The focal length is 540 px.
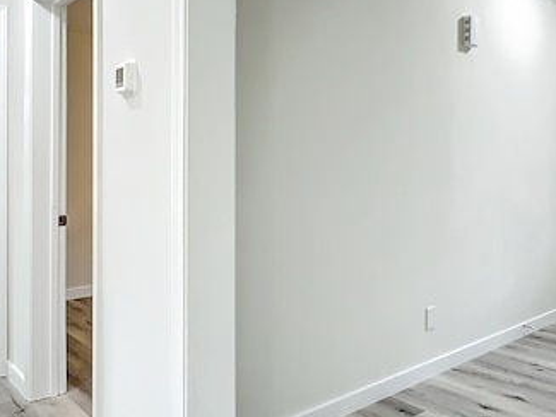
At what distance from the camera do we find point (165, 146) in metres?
1.69

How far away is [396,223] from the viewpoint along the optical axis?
2841 millimetres

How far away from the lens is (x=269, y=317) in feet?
7.67

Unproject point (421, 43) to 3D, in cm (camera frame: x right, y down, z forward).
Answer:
(80, -92, 292)

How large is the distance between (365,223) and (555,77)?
8.04 feet

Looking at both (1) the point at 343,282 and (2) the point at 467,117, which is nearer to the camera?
(1) the point at 343,282

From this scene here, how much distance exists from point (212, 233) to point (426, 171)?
1720 millimetres

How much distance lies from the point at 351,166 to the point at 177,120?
3.97ft

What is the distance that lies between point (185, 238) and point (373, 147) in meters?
1.40

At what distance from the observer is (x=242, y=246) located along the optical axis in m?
2.23

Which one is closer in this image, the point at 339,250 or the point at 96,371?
the point at 96,371

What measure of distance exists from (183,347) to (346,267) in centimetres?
118

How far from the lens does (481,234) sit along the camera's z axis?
11.2ft

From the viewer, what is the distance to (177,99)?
5.20ft

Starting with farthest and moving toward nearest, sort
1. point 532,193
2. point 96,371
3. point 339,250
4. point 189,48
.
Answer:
point 532,193
point 339,250
point 96,371
point 189,48

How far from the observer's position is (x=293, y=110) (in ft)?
7.73

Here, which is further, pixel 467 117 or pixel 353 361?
pixel 467 117

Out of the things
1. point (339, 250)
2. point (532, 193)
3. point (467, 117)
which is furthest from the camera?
point (532, 193)

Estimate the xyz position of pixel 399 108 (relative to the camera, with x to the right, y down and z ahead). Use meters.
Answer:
(0.64, -0.53, 2.82)

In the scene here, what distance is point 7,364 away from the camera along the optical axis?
315cm

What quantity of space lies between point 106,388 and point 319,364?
0.94 meters

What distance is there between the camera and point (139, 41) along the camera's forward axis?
184 cm

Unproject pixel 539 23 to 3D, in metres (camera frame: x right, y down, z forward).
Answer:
(1.93, -1.37, 3.87)
